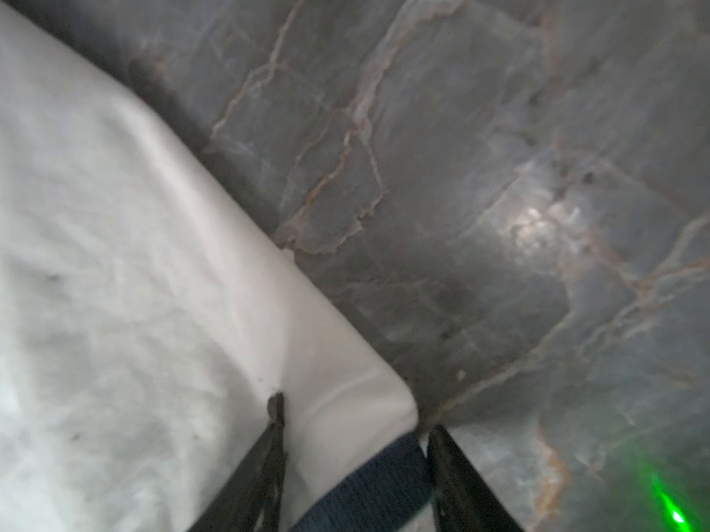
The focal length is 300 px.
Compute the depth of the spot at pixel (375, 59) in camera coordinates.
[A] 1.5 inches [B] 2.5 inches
B
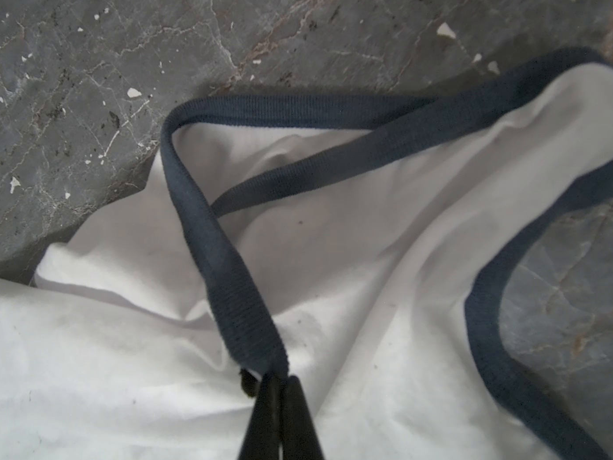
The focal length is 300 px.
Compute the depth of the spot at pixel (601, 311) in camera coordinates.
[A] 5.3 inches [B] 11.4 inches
A
